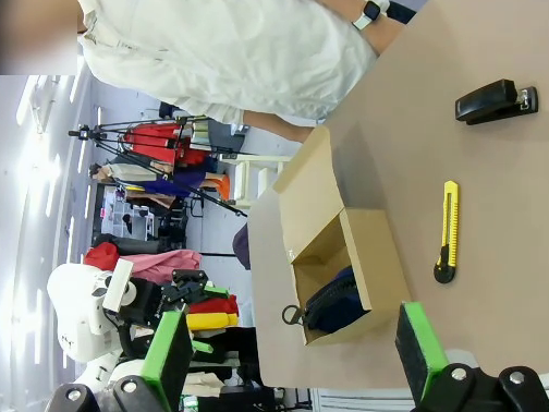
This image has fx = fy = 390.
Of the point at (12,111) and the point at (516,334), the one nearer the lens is the point at (516,334).
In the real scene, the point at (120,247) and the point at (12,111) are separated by 253 centimeters, point to point.
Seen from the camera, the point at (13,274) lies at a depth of 370 centimeters.
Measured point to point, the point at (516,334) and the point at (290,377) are 70 centimeters apart.
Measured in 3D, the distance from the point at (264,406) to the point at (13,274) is 305 centimeters.
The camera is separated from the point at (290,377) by 99 centimeters.
